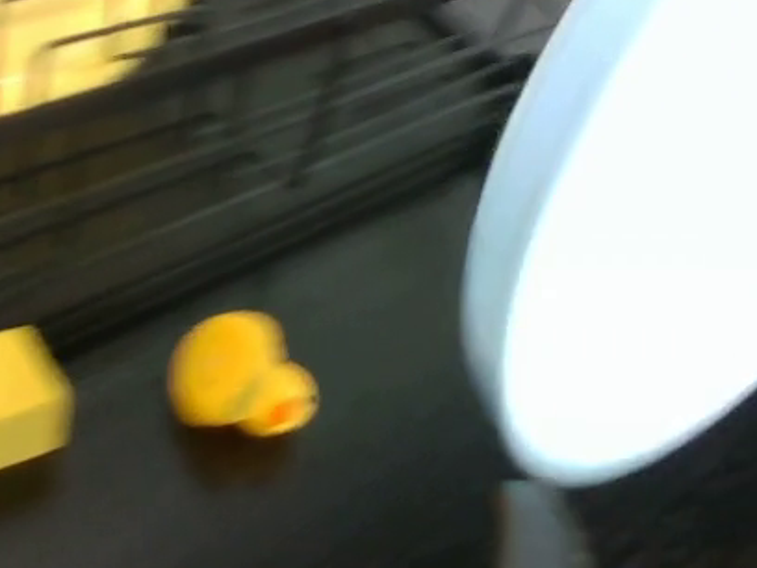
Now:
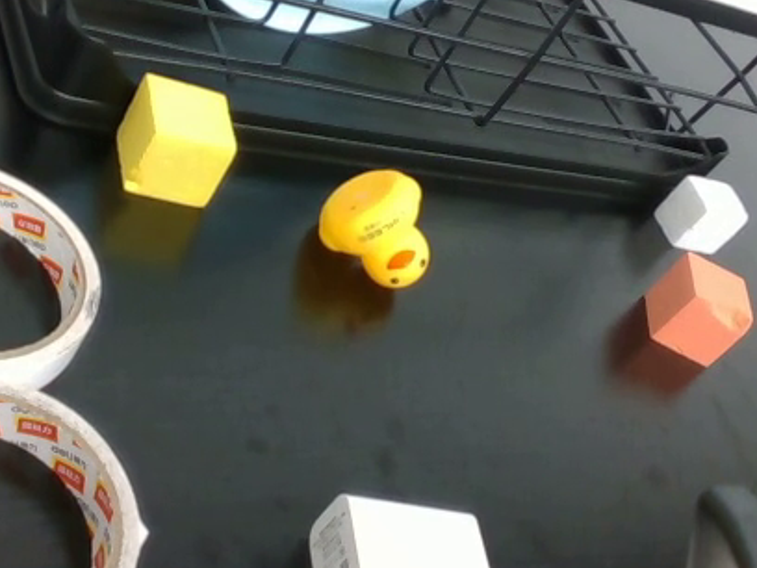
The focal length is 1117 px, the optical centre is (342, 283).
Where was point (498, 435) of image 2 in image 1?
[440, 544]
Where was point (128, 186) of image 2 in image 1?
out of view
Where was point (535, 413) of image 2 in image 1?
[466, 492]
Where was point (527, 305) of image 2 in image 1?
[416, 359]
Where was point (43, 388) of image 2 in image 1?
out of view
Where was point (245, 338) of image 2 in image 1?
out of view
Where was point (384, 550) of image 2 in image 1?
out of view
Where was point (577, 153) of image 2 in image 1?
[402, 143]
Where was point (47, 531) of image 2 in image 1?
out of view
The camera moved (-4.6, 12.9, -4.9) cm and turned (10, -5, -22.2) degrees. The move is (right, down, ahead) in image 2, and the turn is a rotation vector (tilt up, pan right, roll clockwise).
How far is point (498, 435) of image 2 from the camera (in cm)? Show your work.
Match in image 1: (440, 544)
Lens distortion: small
Without the rotation = (440, 544) rotated by (-10, 5, 22.2) degrees = (393, 798)
Parallax in y = 798 - 435 = 363 px
Pixels from centre = 798 - 283 = 515 px
Depth = (focal length * move down - pixels from centre * move ahead) / parallax = (1117 * 12.9 - 515 * (-4.9)) / 363 = (14409.3 - (-2523.5)) / 363 = 16932.8 / 363 = 46.6 cm
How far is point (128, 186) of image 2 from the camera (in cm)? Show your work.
Match in image 1: out of view, so can't triangulate
Depth by eye ≈ 45.8 cm
